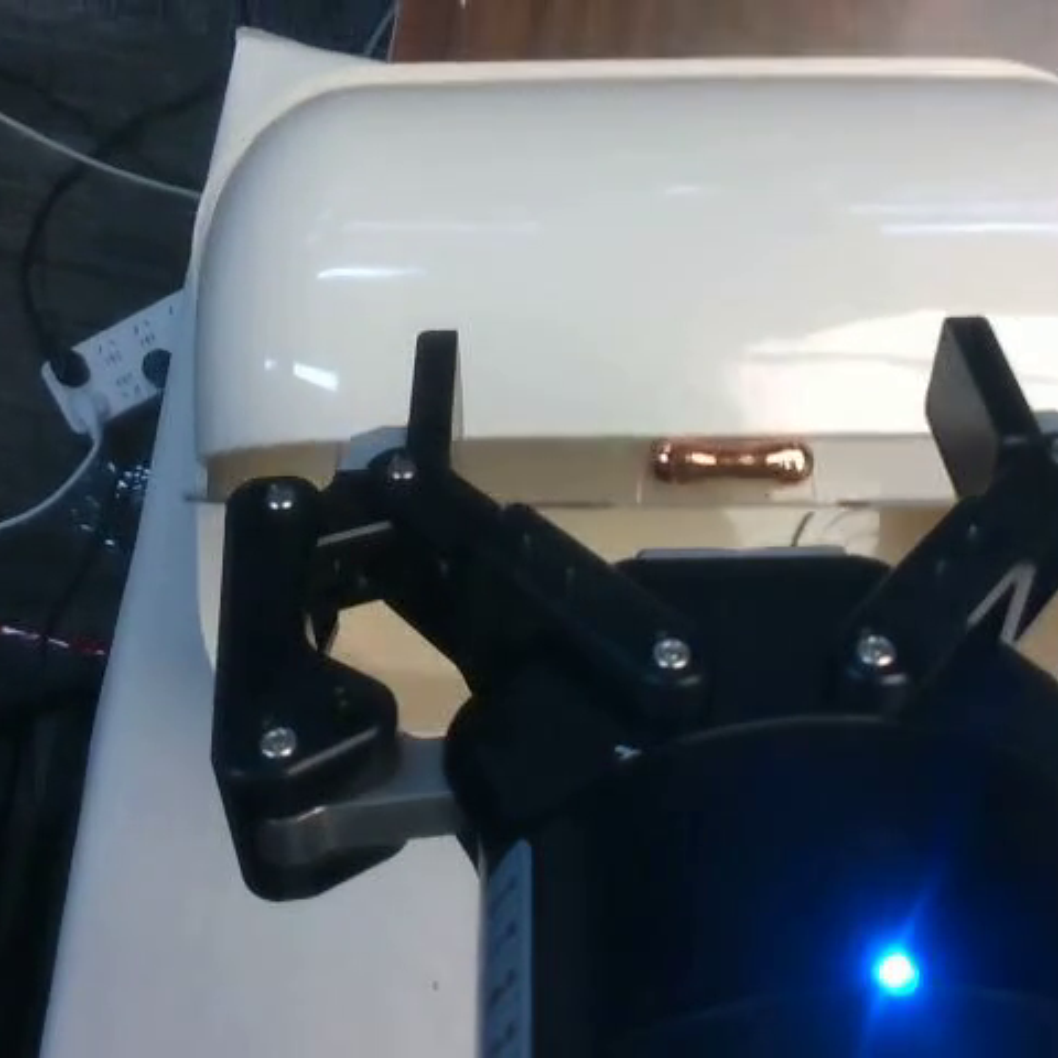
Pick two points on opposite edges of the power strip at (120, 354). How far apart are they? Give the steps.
Physical span ≈ 8.9 cm
Edges: (107, 328), (146, 402)
Span in pixels = √((146 − 107)² + (402 − 328)²) = 84 px
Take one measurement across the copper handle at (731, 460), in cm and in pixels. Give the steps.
Physical span ≈ 4.4 cm
Edges: (649, 460), (812, 460)
Span in pixels = 812 − 649 = 163 px
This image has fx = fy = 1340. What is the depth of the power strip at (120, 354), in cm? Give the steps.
Depth = focal length × physical span / span in pixels = 1340 × 8.9 / 84 = 142.0 cm
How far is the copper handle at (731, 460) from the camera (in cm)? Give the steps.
Depth = focal length × physical span / span in pixels = 1340 × 4.4 / 163 = 36.2 cm
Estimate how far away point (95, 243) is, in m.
1.435
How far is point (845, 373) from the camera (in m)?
0.371
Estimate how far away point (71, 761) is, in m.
1.447
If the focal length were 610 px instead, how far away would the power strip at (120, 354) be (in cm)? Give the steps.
Depth = focal length × physical span / span in pixels = 610 × 8.9 / 84 = 64.6 cm
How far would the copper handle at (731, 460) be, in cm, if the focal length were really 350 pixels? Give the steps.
Depth = focal length × physical span / span in pixels = 350 × 4.4 / 163 = 9.4 cm
